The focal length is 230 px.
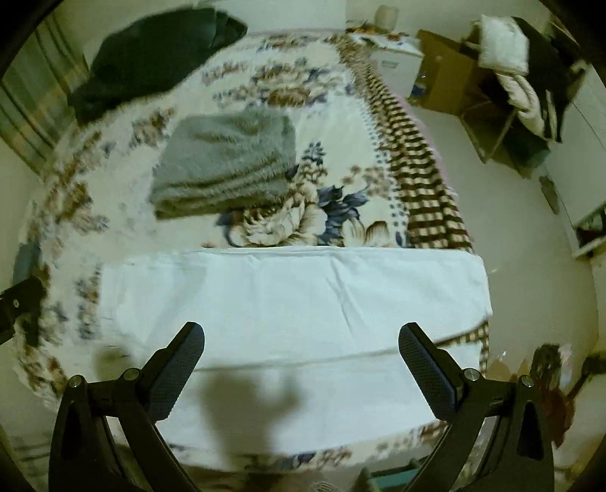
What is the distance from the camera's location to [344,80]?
57.7cm

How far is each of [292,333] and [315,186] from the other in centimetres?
26.6

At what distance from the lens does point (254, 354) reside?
1.080 ft

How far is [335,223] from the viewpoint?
396mm

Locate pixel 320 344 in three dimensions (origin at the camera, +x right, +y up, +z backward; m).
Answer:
(0.029, -0.134, -0.332)

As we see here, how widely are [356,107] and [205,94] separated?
0.484m

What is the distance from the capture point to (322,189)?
419 millimetres

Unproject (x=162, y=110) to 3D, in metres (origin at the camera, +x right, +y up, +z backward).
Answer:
(-0.469, 0.488, -0.564)

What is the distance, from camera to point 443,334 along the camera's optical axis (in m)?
0.325

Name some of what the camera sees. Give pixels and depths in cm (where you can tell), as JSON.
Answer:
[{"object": "pants", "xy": [303, 303], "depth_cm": 35.4}, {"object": "grey blanket", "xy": [227, 159], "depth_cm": 35.1}, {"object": "chair", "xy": [505, 128]}]

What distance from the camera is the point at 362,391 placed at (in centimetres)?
31.0

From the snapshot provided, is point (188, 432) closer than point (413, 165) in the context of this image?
Yes

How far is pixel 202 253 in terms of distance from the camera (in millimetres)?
386

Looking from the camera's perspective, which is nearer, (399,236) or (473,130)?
(399,236)

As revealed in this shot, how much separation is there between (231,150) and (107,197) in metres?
0.406

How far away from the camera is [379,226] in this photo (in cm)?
39.0

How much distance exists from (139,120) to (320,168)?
68.2cm
